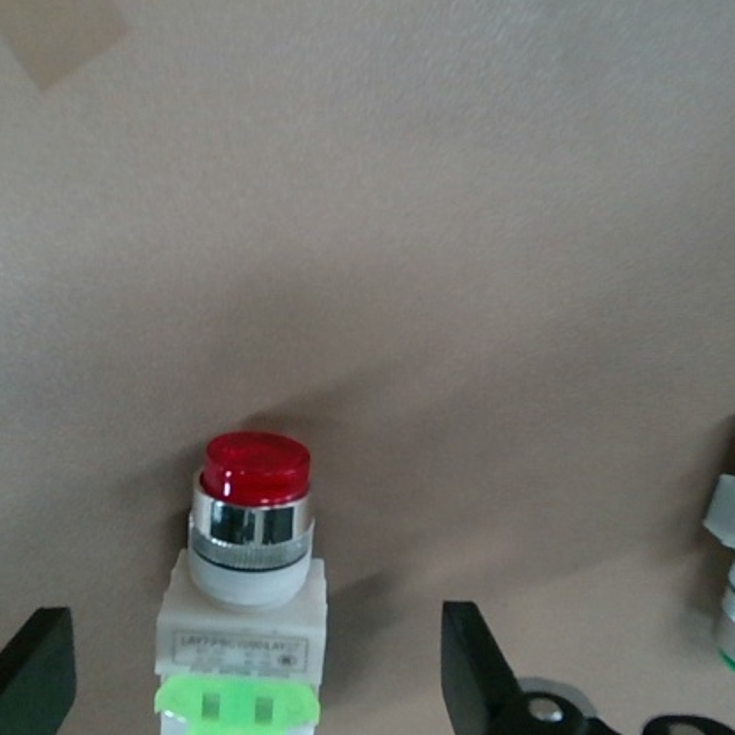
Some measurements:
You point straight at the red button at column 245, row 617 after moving 2 mm to the left and 8 mm up.
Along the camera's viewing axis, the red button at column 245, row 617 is 151 mm out.
